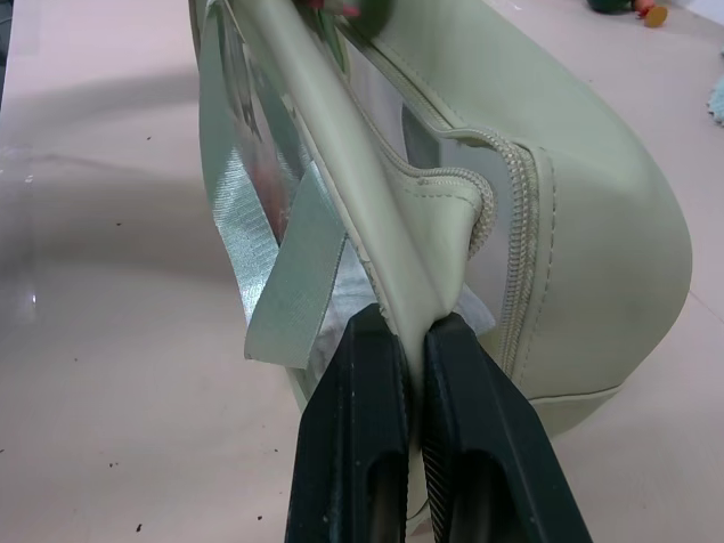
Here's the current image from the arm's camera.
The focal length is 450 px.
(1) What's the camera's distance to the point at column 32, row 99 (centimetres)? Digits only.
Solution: 37.5
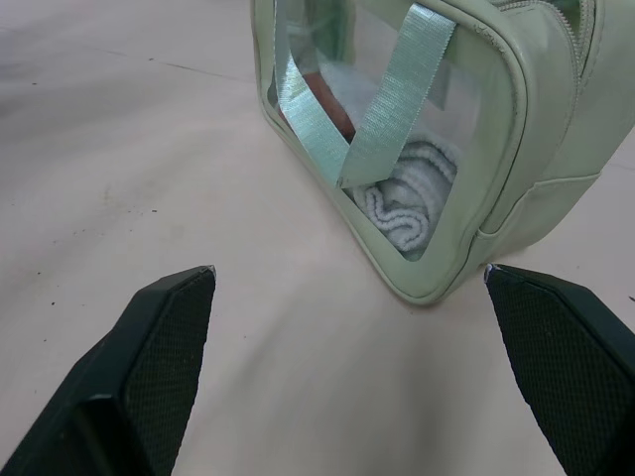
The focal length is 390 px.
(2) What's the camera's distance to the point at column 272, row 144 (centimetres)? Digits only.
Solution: 32.6
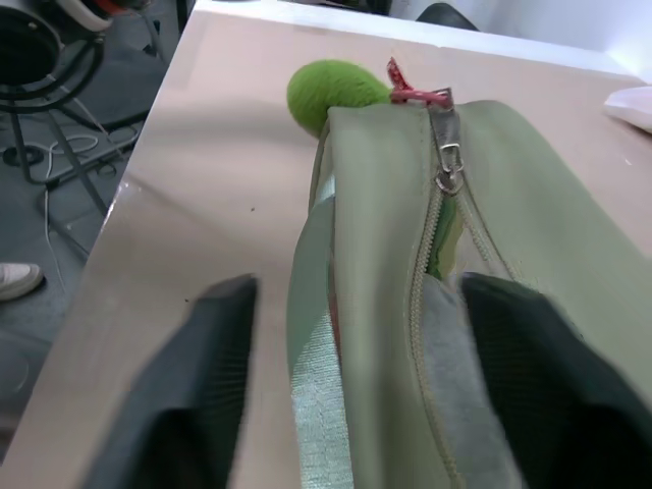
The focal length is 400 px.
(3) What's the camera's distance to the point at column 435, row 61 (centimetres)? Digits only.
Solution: 61.4
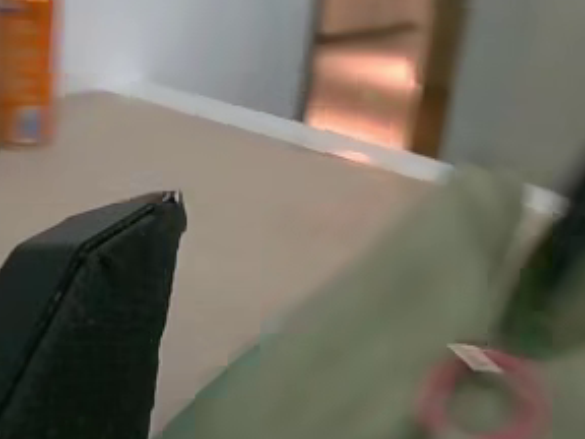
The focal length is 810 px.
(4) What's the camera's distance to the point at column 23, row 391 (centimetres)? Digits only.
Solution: 6.6
